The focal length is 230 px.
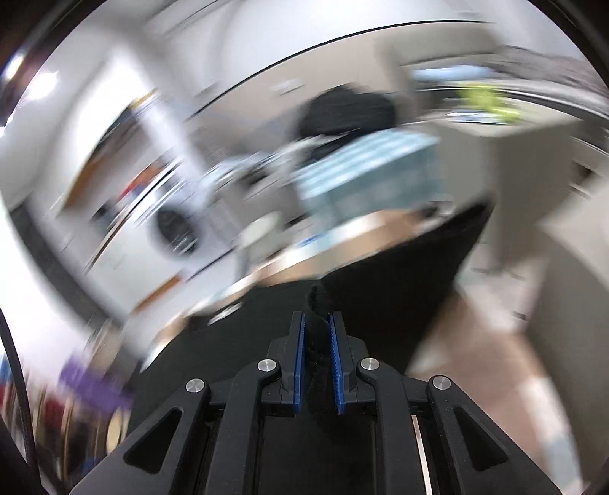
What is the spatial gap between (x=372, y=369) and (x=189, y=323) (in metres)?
0.475

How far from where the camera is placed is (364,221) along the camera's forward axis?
42.6 centimetres

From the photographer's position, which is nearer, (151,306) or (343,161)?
(343,161)

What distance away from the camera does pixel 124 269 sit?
201.6 cm

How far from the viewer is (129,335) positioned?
2022mm

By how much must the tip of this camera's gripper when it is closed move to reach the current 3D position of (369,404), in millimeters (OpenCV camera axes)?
(17, 9, -66)

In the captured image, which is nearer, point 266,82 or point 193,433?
point 193,433

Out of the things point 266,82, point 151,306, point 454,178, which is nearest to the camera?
point 454,178

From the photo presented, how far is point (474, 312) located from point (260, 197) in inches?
60.16

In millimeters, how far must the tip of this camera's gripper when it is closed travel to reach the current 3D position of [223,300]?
366

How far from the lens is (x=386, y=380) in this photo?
0.069 meters

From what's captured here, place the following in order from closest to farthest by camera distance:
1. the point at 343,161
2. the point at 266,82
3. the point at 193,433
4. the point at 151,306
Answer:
the point at 193,433
the point at 343,161
the point at 266,82
the point at 151,306

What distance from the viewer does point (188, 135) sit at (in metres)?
1.518

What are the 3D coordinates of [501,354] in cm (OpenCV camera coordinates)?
(17.8, 8.7, 15.5)

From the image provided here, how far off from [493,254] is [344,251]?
1.818 feet

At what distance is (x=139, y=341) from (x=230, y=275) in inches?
51.28

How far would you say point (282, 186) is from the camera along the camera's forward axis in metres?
1.504

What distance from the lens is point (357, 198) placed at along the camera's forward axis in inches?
37.44

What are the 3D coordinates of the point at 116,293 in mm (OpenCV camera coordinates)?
(-2506, 387, 2180)

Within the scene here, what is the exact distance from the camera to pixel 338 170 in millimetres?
1025

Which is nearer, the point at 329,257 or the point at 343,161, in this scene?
the point at 329,257

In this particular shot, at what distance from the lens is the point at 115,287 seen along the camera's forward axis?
7.027 ft

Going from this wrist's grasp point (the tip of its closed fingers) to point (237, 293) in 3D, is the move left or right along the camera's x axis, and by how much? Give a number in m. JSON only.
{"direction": "left", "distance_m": 0.149}

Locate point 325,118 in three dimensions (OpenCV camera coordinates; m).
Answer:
(0.085, -1.023, 1.437)

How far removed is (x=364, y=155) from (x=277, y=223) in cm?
72.1

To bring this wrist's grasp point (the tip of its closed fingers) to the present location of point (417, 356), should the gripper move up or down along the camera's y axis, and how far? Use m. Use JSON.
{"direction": "down", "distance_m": 0.057}

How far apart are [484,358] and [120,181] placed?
10.580 feet
